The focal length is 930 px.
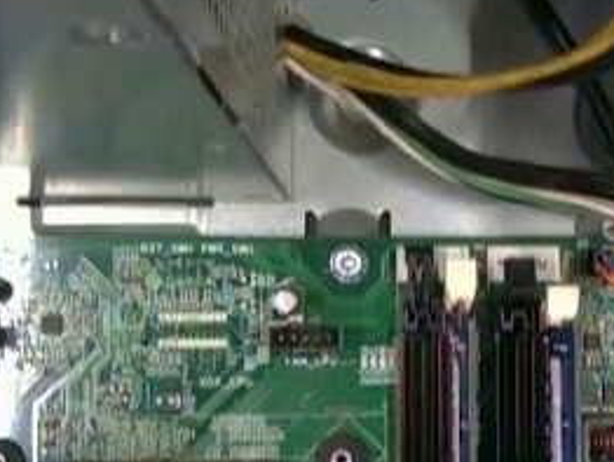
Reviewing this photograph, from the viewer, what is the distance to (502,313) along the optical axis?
0.635ft

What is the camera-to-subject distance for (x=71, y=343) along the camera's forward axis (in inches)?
8.33

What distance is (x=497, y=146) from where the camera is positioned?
21.8cm

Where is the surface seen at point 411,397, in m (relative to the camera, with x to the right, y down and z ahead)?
(0.023, 0.037, 0.203)

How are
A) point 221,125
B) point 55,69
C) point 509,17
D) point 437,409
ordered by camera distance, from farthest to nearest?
1. point 509,17
2. point 437,409
3. point 221,125
4. point 55,69

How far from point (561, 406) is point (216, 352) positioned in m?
0.076

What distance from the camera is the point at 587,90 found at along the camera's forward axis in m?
0.218

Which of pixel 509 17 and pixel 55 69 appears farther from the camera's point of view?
pixel 509 17

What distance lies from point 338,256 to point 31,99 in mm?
105

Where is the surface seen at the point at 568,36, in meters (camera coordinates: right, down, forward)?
(0.063, -0.047, 0.218)

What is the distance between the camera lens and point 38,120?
0.413 ft

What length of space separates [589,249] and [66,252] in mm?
117

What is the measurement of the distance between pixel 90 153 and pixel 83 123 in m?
0.027

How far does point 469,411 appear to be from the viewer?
0.651ft

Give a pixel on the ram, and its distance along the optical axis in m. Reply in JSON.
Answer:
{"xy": [486, 427], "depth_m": 0.197}

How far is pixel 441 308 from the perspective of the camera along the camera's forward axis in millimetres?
203

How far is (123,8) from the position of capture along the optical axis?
76 millimetres

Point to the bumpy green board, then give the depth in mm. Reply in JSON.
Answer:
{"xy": [214, 357], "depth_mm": 209}

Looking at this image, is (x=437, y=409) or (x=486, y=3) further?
(x=486, y=3)
